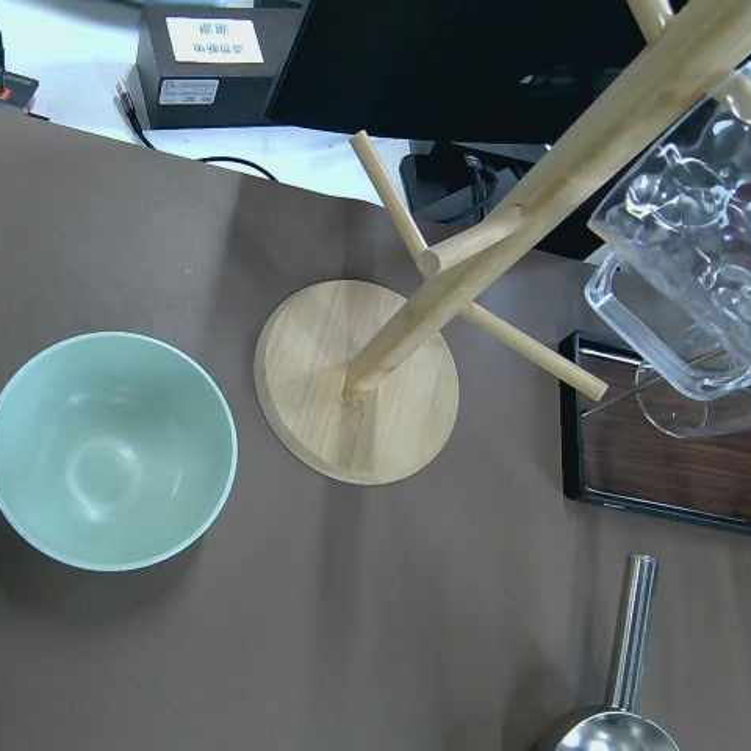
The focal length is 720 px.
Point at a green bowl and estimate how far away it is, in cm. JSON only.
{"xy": [111, 446], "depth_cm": 43.6}
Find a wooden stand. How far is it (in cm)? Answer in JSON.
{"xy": [354, 363], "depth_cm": 48.2}
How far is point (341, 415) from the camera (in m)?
0.484
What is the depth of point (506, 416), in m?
0.531
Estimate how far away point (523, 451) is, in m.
0.524
